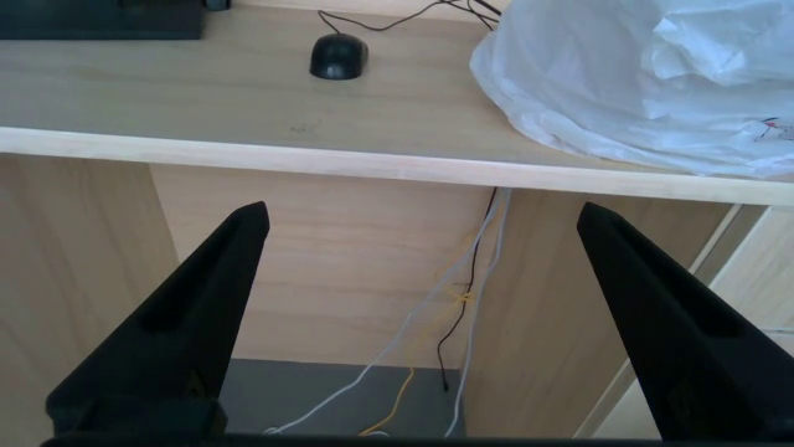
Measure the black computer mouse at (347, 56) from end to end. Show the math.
True size ≈ 5.4 cm
Edges: (312, 56), (367, 56)
Apparent size = 367 − 312 = 55 px
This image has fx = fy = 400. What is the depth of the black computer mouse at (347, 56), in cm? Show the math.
Distance = focal length × true size ÷ apparent size = 400 × 5.4 ÷ 55 = 39.3 cm
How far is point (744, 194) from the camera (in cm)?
28.2
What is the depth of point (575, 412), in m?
0.522
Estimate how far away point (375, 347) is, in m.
1.116
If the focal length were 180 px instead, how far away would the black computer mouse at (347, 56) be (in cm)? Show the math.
Distance = focal length × true size ÷ apparent size = 180 × 5.4 ÷ 55 = 17.7 cm
